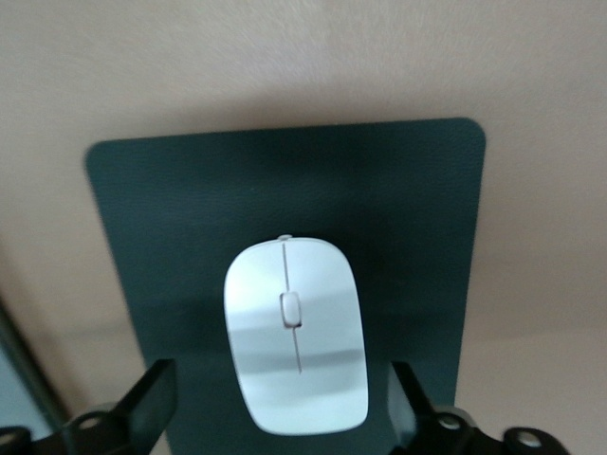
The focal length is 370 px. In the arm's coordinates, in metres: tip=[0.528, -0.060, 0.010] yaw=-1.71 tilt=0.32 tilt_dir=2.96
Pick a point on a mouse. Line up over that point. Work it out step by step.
Mouse: at (294, 322)
Where the gripper would land: (284, 363)
Gap right in the image ≈ 0.005 m
Gap up in the image ≈ 0.022 m
Image right, in the arm's axes = (cos(yaw), sin(yaw)) = (cos(-1.71), sin(-1.71)) = (-0.139, -0.990)
Image up, in the arm's axes = (-sin(yaw), cos(yaw)) = (0.990, -0.139)
Move = gap right * image right + gap up * image up = 0.005 * (-0.139, -0.990) + 0.022 * (0.990, -0.139) = (0.021, -0.008) m
Goal = tip + move = (0.528, -0.060) + (0.021, -0.008) = (0.549, -0.068) m
Distance to move = sqrt(0.021^2 + (-0.008)^2) = 0.022 m
Lined up before moving (within 0.02 m)? 0.022 >= 0.02, so no
